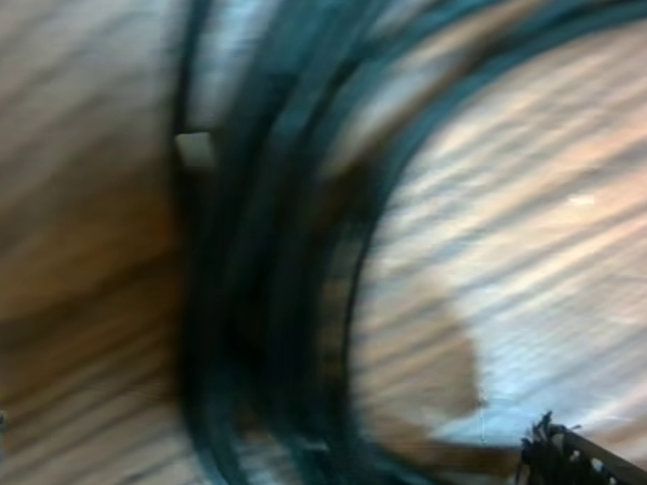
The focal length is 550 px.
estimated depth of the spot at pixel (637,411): 0.119 m
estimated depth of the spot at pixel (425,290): 0.105 m
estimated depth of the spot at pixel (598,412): 0.117 m
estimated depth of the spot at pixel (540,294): 0.109 m
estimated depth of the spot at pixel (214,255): 0.096 m
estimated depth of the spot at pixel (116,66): 0.087 m
